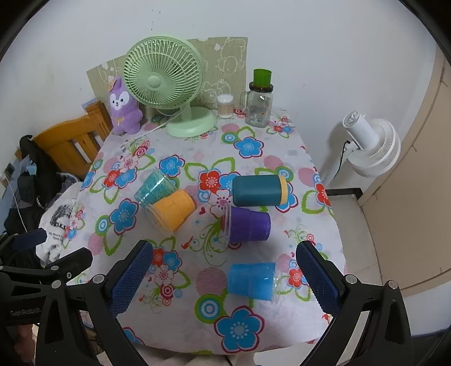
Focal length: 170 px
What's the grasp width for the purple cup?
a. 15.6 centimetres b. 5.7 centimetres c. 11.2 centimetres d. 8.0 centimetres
b

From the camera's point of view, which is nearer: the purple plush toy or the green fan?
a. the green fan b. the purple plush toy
a

